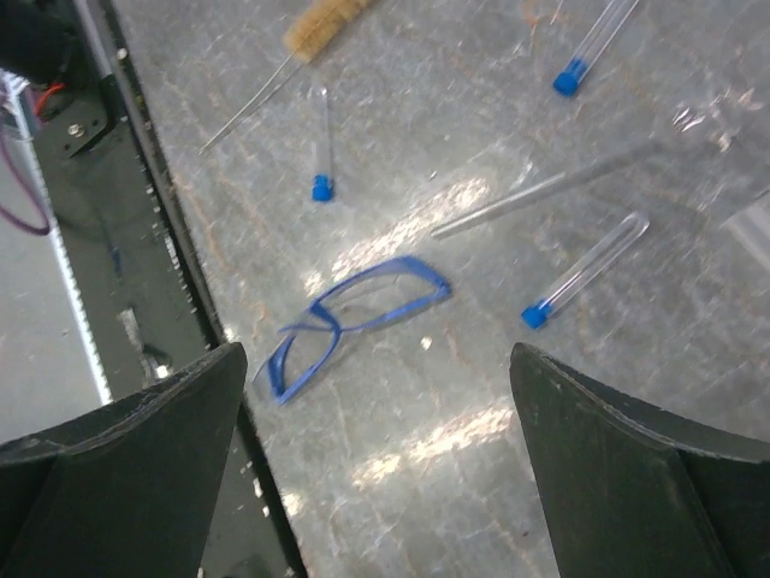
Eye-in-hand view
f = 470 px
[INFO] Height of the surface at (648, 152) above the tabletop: 0.000 m
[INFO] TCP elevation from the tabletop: 0.163 m
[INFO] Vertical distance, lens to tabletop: 0.302 m
